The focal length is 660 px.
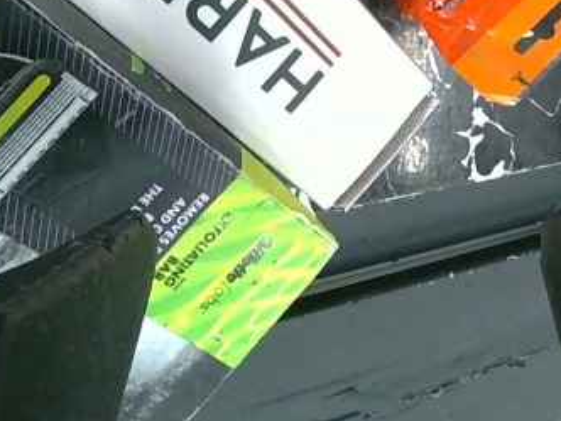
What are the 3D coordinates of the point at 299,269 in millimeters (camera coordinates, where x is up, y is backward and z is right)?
(-18, -204, 6)

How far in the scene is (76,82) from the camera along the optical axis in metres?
0.160

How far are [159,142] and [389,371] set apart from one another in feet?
0.596

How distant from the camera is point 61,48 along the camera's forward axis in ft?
0.509

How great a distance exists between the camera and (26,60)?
6.06 inches

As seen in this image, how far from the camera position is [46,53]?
0.154 m

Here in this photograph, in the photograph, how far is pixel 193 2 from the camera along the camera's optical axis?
17.8cm

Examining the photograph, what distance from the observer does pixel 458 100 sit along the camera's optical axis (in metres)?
0.262

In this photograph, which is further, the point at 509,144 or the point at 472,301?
the point at 472,301

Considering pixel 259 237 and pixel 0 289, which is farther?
pixel 259 237

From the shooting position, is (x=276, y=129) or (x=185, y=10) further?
(x=276, y=129)

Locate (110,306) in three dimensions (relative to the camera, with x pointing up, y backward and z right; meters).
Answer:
(-0.017, -0.127, -0.031)

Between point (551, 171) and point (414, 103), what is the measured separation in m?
0.121

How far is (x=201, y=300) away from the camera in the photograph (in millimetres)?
198

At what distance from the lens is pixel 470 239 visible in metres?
0.305

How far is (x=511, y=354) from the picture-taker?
333mm

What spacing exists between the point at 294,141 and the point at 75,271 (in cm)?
10.6

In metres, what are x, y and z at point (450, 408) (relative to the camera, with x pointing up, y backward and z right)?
(-0.098, -0.331, 0.085)

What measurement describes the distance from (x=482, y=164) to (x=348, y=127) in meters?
0.096

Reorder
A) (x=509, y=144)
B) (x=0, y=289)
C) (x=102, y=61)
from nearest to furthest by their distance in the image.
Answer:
(x=0, y=289) → (x=102, y=61) → (x=509, y=144)

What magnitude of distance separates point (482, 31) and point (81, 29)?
130mm

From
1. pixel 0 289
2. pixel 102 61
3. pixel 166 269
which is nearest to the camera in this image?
pixel 0 289

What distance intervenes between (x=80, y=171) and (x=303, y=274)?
0.073 meters
